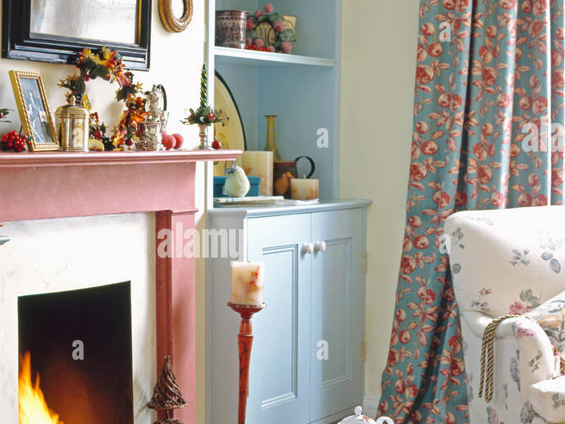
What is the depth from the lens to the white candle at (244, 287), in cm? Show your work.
Edge pixels: (247, 262), (247, 306)
True span across the line of sight ≈ 14.3 cm
Apparent span = 306 − 262 = 44 px
Focal length ≈ 1190 px
Distance = focal length × true span / apparent span = 1190 × 14.3 / 44 = 386.8 cm
